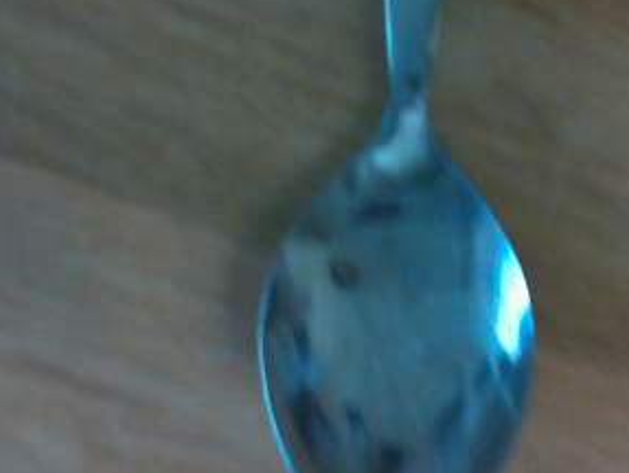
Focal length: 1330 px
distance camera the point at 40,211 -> approx. 22.5 cm
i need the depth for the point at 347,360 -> approx. 21.0 cm
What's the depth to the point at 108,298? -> approx. 22.3 cm
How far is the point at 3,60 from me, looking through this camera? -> approx. 22.8 cm
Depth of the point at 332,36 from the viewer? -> approx. 22.6 cm
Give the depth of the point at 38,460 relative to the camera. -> approx. 22.1 cm
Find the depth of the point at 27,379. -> approx. 22.2 cm
